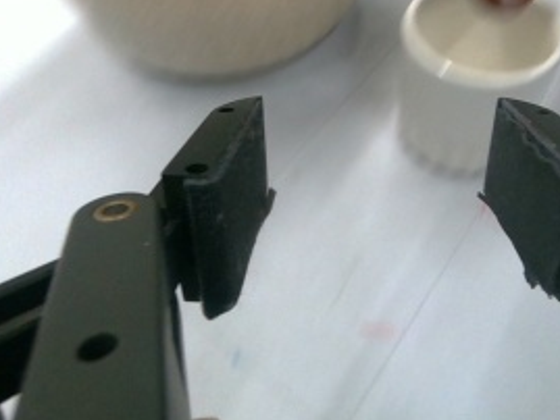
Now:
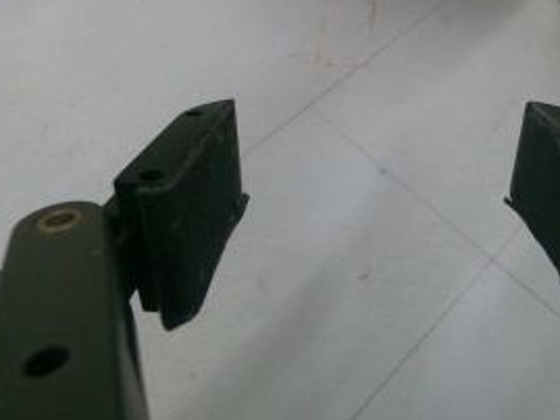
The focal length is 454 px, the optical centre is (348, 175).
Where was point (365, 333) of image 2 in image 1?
out of view
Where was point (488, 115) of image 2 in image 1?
[336, 276]
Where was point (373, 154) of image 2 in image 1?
[231, 339]
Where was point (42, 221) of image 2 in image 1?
on the gripper
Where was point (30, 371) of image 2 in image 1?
on the gripper
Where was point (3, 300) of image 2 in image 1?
on the gripper
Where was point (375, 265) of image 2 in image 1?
out of view
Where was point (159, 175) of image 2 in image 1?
on the gripper
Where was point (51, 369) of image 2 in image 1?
on the gripper
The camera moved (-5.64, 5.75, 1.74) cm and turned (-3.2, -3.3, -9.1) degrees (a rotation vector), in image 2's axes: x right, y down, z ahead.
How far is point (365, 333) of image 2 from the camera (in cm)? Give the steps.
In image 1: out of view, so can't triangulate
Depth by eye ≈ 14.1 cm
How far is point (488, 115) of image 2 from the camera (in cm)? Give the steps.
In image 1: (336, 276)
Lens distortion: small
With the camera's turn undone = (336, 276) rotated by (3.2, 3.3, 9.1) degrees = (348, 249)
Disparity in x = 348 - 488 = -140 px
Pixels from centre = 348 - 348 = 0 px
Depth = (focal length · move right - pixels from centre · move ahead) / disparity = (454 · (-5.64) - 0 · 1.74) / (-140) = (-2560.56 - 0) / (-140) = -2560.56 / (-140) = 18.3 cm
